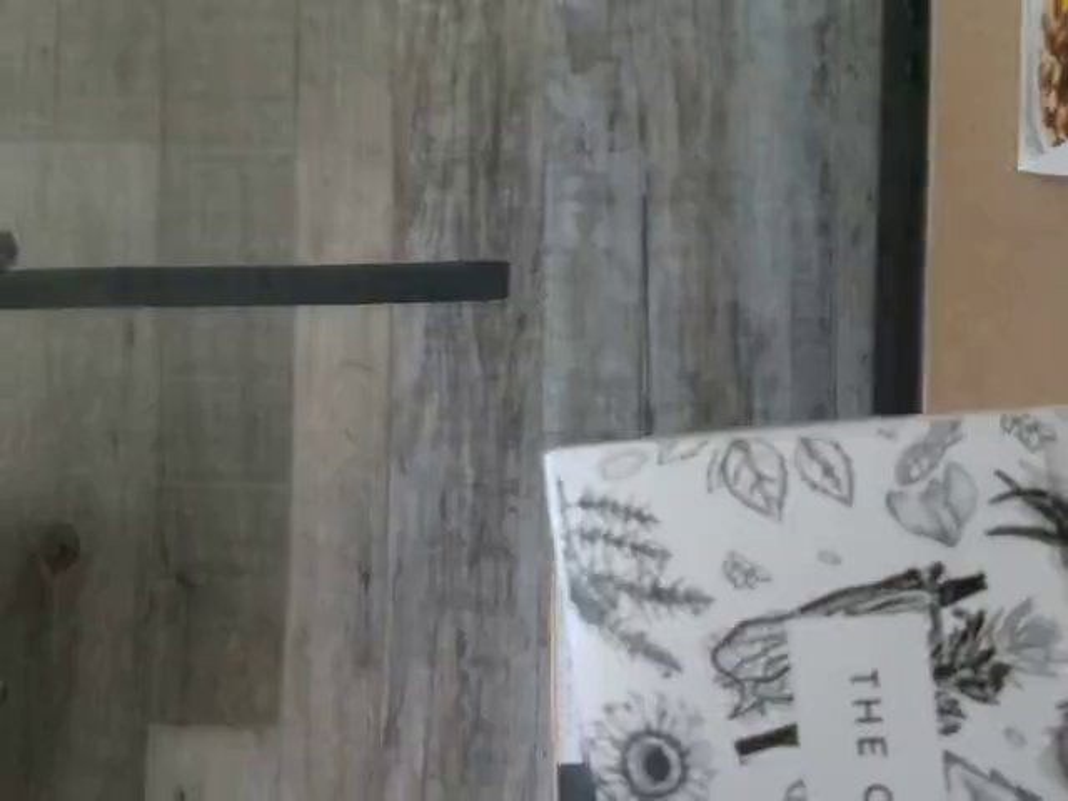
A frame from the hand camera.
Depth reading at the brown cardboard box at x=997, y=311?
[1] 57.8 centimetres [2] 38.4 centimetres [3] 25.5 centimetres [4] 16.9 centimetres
2
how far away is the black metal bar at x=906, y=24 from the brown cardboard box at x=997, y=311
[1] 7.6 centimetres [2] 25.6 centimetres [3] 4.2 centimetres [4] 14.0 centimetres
4
